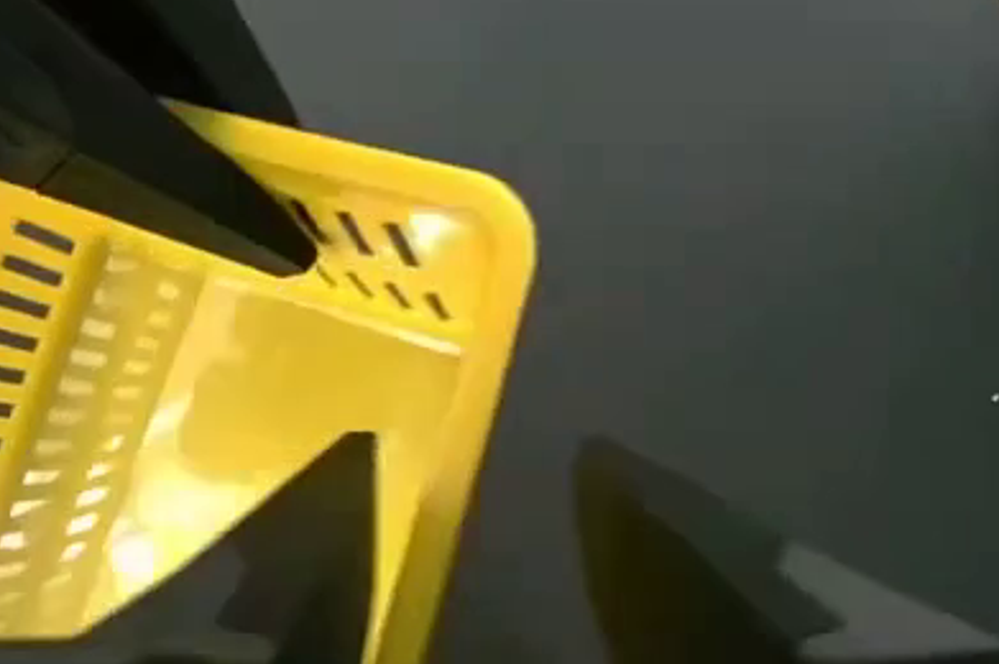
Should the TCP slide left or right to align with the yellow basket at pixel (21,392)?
Left!
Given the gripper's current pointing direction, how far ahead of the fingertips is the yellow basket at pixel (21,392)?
5.5cm in the pointing direction.
